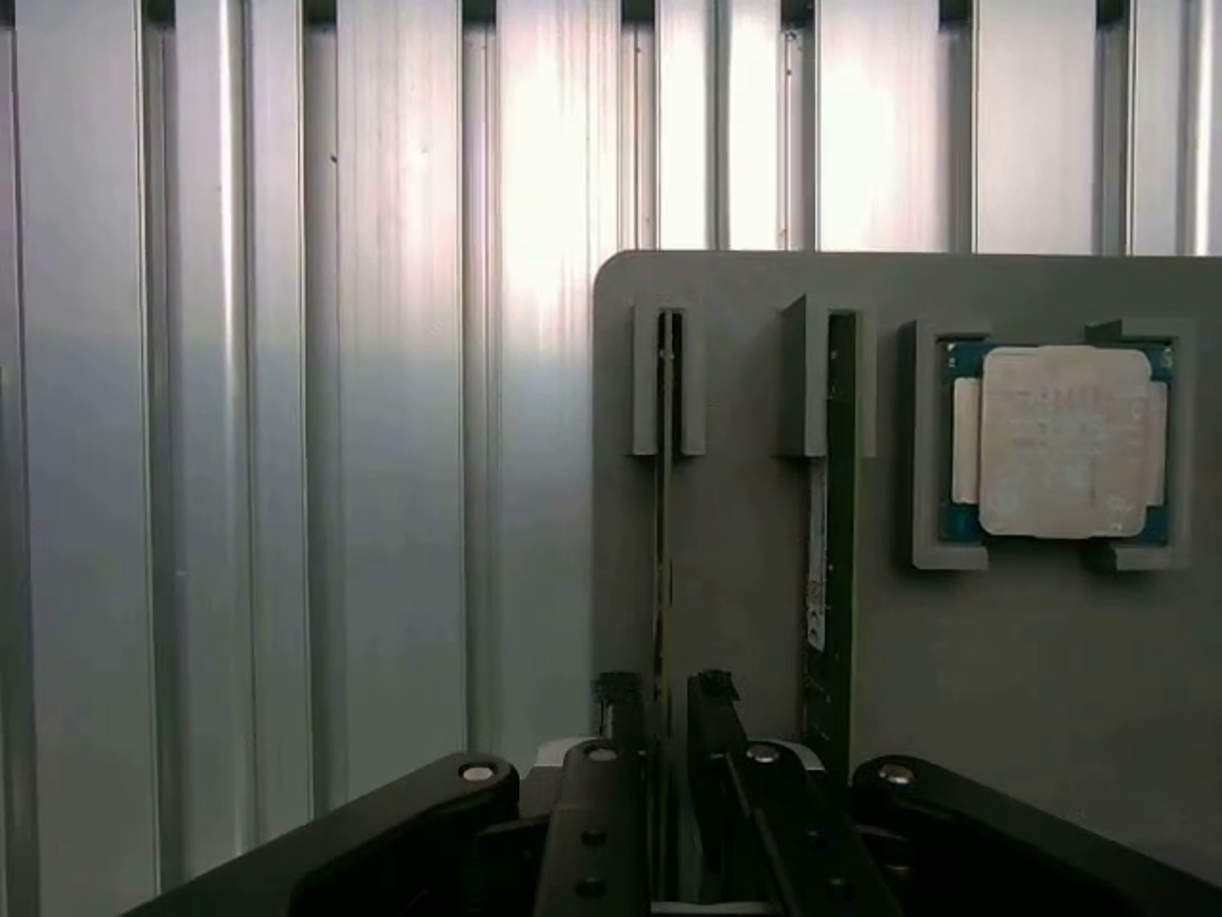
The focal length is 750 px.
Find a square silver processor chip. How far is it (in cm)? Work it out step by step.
Location: (1072, 444)
Edge pixels: (1069, 537), (1073, 346)
Size in the image = √((1073 − 1069)² + (537 − 346)²) = 191 px
Real size ≈ 4.3 cm
Depth = focal length × real size / size in the image = 750 × 4.3 / 191 = 16.9 cm
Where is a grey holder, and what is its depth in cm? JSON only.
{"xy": [1012, 688], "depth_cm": 18.2}
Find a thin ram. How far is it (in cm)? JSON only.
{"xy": [665, 499], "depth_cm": 15.5}
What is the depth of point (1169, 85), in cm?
18.8
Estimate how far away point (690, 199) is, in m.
0.188
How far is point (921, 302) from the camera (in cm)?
18.0
